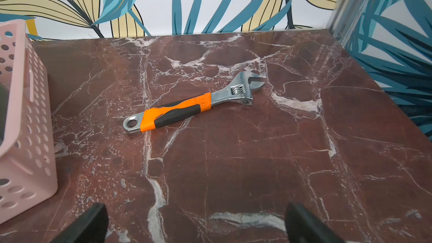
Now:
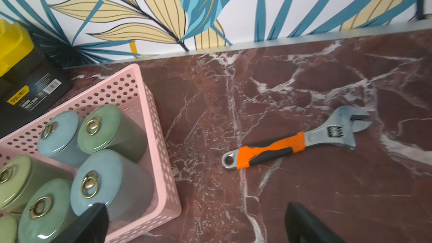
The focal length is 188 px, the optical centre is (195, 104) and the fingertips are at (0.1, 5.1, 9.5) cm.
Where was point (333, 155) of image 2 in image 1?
[236, 111]
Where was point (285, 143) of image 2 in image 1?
[193, 101]
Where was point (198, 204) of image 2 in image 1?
[85, 178]
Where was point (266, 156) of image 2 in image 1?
[173, 114]
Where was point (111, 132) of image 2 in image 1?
out of view
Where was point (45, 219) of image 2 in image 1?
out of view
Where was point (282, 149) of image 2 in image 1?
[190, 107]
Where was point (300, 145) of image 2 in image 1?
[207, 102]
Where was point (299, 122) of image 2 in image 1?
[207, 88]
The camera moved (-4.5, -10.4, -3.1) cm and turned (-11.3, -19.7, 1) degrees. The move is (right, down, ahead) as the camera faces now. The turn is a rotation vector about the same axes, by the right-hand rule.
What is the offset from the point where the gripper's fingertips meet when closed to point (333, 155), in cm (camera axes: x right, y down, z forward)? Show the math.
Same point in image 1: (236, 111)
Lens distortion: small
Without the rotation = (236, 111) rotated by (11.3, 19.7, -1) degrees = (314, 70)
Shift in y = 70 - 155 = -85 px
Pixels from centre = 70 - 104 = -34 px
Depth = (focal length × move down - pixels from centre × move ahead) / shift = (188 × (-10.4) - (-34) × (-3.1)) / (-85) = (-1955.2 - 105.4) / (-85) = -2060.6 / (-85) = 24.2 cm
Right of the camera ≈ 17.9 cm
Down from the camera ≈ 6.1 cm
From the fingertips = (right, down, depth) - fingertips = (17.9, 6.1, 24.2) - (0.1, 5.1, 9.5) = (17.8, 1.0, 14.7) cm
Between the fingers? no
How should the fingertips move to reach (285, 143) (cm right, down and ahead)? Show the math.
Same point in image 1: (193, 101)
Lens distortion: small
Without the rotation = (193, 101) rotated by (11.3, 19.7, -1) degrees = (261, 61)
Shift in y = 61 - 143 = -82 px
Pixels from centre = 61 - 104 = -43 px
Depth = (focal length × move down - pixels from centre × move ahead) / shift = (188 × (-10.4) - (-43) × (-3.1)) / (-82) = (-1955.2 - 133.3) / (-82) = -2088.5 / (-82) = 25.5 cm
Right of the camera ≈ 12.3 cm
Down from the camera ≈ 4.9 cm
From the fingertips = (right, down, depth) - fingertips = (12.3, 4.9, 25.5) - (0.1, 5.1, 9.5) = (12.2, -0.2, 16.0) cm
Between the fingers? no
